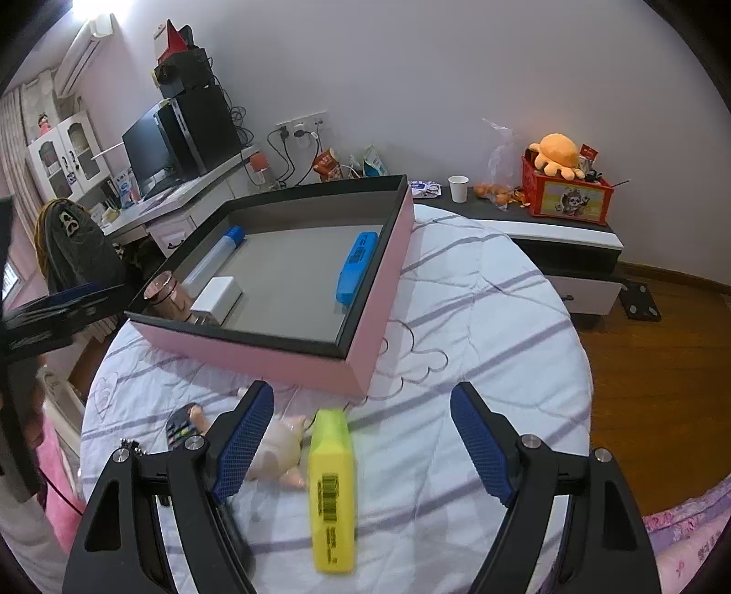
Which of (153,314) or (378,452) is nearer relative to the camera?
(378,452)

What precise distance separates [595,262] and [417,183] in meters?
0.751

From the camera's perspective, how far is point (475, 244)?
0.859ft

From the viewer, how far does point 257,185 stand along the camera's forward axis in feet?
3.661

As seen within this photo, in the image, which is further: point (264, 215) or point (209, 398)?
point (264, 215)

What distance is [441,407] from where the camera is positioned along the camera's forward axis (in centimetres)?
16.6

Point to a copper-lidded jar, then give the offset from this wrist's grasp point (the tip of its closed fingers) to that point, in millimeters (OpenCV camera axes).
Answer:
(165, 292), offset (-214, -59, 123)

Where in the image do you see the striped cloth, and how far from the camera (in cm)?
(480, 329), 19.7 cm

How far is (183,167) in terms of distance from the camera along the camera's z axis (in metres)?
0.859

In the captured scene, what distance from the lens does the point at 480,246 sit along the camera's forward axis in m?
0.259

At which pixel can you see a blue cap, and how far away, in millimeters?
[235, 235], 360 millimeters

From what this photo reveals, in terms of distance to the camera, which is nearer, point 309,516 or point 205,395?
point 309,516

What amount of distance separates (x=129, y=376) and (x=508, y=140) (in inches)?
44.45

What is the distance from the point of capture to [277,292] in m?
0.278

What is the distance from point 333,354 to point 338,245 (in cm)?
18.7

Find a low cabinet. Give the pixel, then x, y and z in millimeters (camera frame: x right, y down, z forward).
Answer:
[570, 246], at (686, -217, 716)

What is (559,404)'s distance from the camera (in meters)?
0.143

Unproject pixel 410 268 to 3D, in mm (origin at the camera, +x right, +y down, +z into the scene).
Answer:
(47, -42, 260)

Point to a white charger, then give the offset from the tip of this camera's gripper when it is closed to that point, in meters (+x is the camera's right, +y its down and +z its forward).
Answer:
[218,294], offset (-0.146, -0.055, 0.132)

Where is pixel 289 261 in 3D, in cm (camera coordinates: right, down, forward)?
(-8.1, -5.9, 31.0)

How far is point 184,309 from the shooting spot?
0.911ft

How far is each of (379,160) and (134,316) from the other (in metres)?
1.043

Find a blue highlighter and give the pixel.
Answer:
[357, 266]
